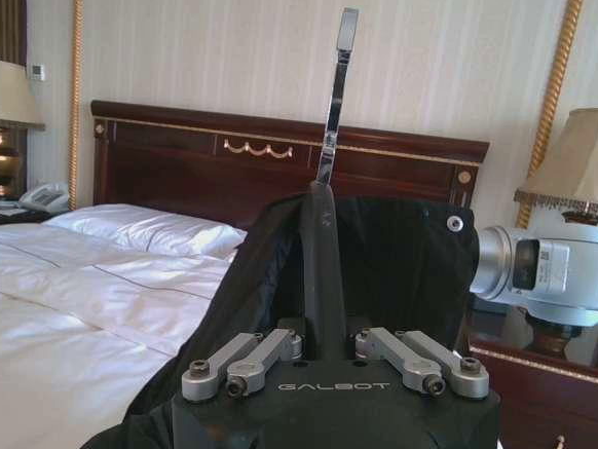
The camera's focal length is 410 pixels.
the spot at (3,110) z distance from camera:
206 centimetres
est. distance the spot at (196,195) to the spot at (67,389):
141 centimetres
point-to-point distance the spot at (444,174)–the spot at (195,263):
103 centimetres
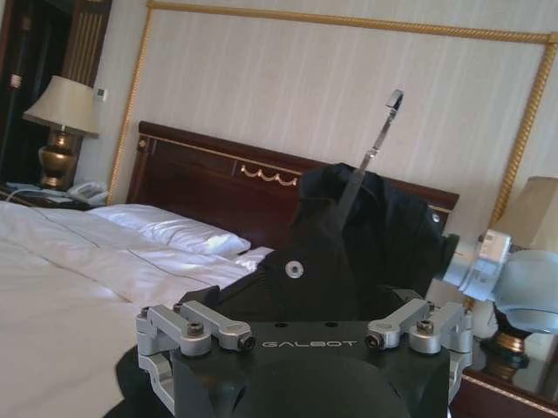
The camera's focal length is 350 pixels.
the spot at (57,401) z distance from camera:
55 centimetres
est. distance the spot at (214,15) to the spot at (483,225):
199 centimetres
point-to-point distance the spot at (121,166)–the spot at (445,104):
206 centimetres
